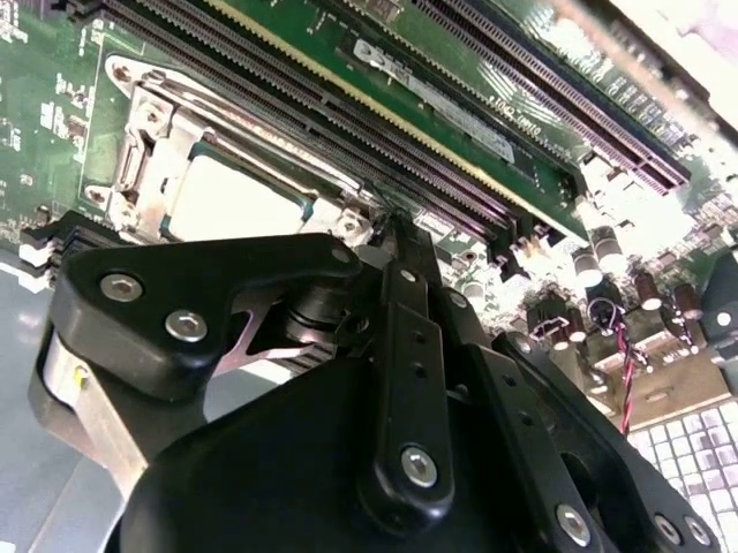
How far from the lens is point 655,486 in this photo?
0.086m

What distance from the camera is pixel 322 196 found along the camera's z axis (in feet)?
0.497

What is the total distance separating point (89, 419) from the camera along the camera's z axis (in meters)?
0.075

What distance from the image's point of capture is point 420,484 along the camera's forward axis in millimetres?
62

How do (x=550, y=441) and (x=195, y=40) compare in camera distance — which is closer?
(x=550, y=441)

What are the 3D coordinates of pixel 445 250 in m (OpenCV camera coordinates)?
(0.029, -0.008, 0.168)

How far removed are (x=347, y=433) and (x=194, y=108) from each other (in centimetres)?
10.8

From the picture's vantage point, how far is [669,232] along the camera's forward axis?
0.491 ft

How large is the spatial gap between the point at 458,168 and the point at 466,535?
0.104 metres

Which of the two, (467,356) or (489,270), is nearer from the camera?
(467,356)

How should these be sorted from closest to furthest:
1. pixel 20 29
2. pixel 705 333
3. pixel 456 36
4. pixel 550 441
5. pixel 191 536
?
pixel 191 536 → pixel 550 441 → pixel 456 36 → pixel 20 29 → pixel 705 333

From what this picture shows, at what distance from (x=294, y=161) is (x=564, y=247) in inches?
3.39

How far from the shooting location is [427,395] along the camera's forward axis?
0.260ft

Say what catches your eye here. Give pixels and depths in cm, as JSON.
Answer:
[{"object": "cpu", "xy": [238, 197], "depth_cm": 15.2}]

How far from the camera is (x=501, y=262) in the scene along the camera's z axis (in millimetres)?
148

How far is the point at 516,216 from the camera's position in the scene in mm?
146

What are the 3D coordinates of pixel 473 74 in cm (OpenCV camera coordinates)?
(2.8, -5.3, 12.0)

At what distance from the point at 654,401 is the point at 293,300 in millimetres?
144
